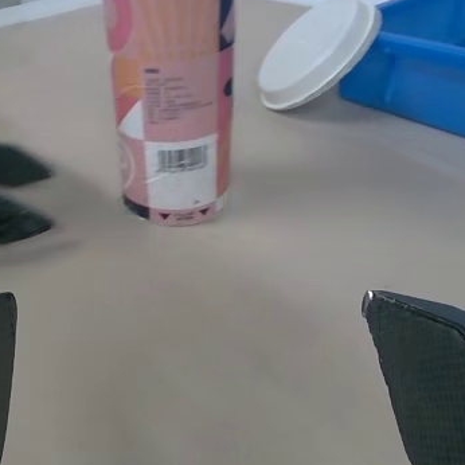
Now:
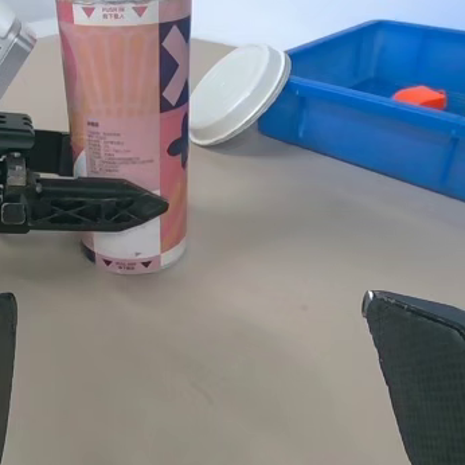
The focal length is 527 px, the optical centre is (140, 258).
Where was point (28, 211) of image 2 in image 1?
moved
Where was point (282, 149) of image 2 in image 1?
[365, 115]
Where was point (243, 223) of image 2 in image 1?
[317, 193]
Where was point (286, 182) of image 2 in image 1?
[368, 149]
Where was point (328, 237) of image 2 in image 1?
[415, 210]
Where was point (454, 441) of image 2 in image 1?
on the gripper
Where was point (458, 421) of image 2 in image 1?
on the gripper
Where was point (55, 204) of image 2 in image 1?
moved
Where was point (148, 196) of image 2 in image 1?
moved
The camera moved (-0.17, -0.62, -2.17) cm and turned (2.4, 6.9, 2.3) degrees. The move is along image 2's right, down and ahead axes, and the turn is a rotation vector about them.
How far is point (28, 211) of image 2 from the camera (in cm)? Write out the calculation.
In image 1: it moved, so can't triangulate
Depth by eye: about 27.1 cm
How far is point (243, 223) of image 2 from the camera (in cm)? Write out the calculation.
In image 1: (317, 193)
Lens distortion: small
With the camera's turn undone = (317, 193) rotated by (-2.4, -6.9, -2.3) degrees = (246, 211)
Parallax in y = 211 - 223 = -12 px
Pixels from centre = 211 - 258 = -47 px
Depth = (focal length * move down - pixels from centre * move ahead) / parallax = (527 * (-0.62) - (-47) * (-2.17)) / (-12) = (-326.74 - 101.99) / (-12) = -428.73 / (-12) = 35.7 cm
